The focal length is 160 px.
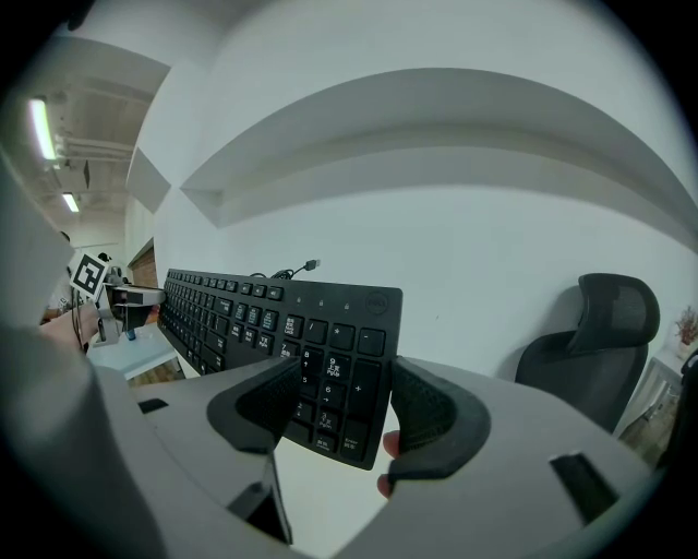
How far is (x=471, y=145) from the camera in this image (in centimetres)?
24.1

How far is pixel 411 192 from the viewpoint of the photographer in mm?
293

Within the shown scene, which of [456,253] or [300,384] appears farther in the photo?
[456,253]

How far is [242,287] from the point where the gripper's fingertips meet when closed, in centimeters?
10.3

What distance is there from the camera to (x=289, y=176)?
0.381 metres

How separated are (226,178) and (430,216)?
1.935ft

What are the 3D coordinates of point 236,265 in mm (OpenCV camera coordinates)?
(-329, -32, 425)

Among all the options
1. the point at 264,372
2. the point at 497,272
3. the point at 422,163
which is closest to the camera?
the point at 264,372

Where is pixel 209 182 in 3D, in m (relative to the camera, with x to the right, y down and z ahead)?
(-0.438, -0.296, 0.385)

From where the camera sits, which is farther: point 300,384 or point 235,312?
point 235,312

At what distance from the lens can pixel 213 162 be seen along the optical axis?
34.6cm

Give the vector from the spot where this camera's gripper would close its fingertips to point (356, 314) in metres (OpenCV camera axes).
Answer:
(0.012, -0.028, 0.000)

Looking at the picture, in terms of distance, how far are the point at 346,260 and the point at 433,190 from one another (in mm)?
223

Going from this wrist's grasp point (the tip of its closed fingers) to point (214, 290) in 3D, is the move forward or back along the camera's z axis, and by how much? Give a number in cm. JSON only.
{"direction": "forward", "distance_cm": 3.8}

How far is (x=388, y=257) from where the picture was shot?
30.2 centimetres

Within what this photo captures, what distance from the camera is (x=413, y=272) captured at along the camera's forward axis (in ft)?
0.936

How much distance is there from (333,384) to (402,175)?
36.3cm

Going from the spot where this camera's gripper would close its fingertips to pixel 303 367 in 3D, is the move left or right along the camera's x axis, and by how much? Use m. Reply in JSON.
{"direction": "left", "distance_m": 0.025}

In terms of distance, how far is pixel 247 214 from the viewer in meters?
0.427

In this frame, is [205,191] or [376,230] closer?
[376,230]

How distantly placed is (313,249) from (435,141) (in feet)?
1.149

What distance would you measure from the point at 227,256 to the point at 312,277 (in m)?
0.320

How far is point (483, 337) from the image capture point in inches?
9.03

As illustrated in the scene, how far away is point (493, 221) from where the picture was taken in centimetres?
24.1

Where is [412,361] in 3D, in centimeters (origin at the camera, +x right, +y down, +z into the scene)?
(3.9, 5.2, 9.1)

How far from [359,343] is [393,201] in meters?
0.290

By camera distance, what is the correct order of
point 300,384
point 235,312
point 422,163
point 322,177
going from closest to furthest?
point 300,384, point 235,312, point 422,163, point 322,177
